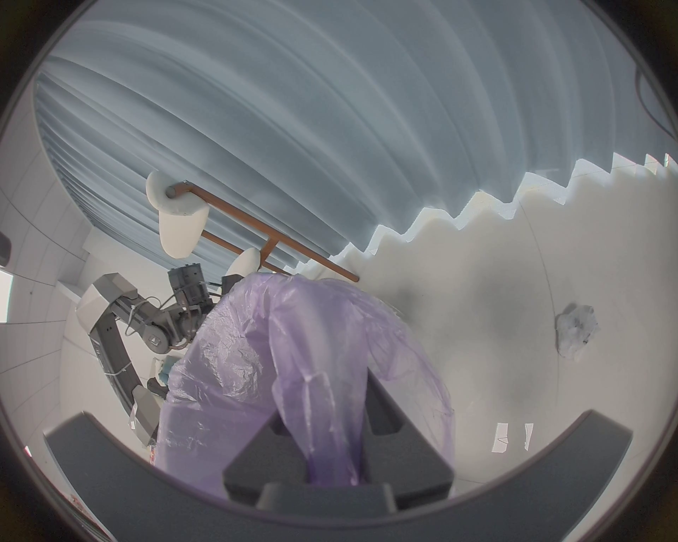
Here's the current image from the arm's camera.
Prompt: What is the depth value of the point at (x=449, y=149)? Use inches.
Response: 14.1 in

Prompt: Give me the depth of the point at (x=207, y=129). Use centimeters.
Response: 36.9 cm

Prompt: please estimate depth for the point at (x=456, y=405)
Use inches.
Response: 12.6 in

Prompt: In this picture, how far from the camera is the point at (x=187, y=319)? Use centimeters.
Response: 24.5 cm

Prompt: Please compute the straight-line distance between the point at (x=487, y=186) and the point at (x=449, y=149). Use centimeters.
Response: 20.1 cm

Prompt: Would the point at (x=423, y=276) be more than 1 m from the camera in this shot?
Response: no

